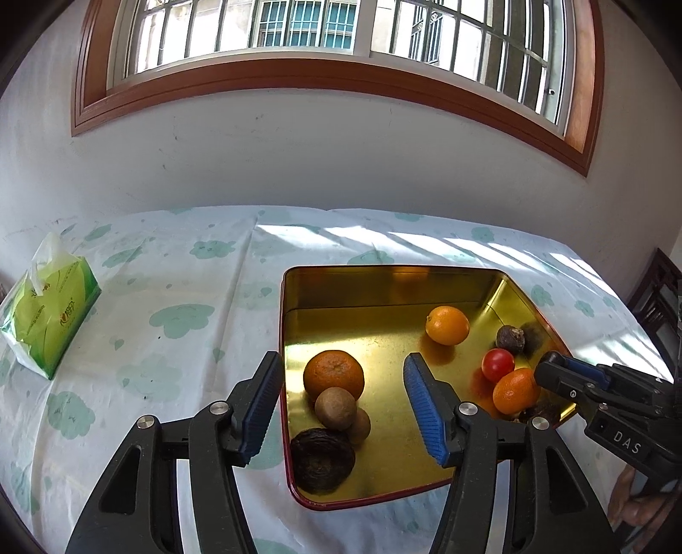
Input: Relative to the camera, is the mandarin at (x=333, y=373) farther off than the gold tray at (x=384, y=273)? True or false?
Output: false
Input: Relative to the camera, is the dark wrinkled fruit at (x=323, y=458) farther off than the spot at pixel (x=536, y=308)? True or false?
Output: false
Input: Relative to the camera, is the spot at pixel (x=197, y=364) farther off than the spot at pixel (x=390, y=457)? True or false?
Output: true
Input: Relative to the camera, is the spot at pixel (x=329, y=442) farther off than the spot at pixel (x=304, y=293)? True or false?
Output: false
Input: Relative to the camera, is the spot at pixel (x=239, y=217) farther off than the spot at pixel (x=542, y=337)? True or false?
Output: true
